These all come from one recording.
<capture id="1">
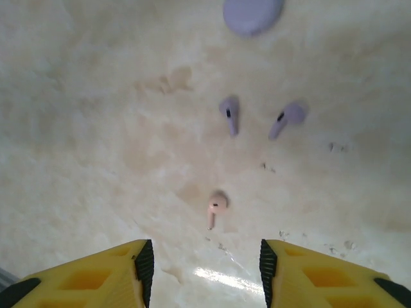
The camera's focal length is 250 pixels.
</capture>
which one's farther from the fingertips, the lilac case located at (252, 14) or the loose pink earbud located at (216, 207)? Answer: lilac case
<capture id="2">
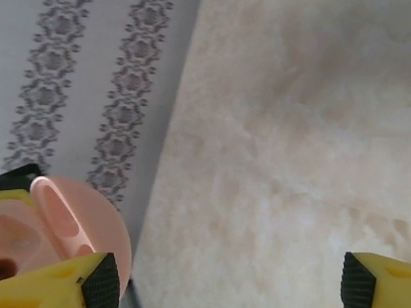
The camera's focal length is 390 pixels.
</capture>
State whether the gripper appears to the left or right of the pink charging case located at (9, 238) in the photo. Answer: right
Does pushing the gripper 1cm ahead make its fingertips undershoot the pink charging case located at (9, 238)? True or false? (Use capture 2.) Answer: true
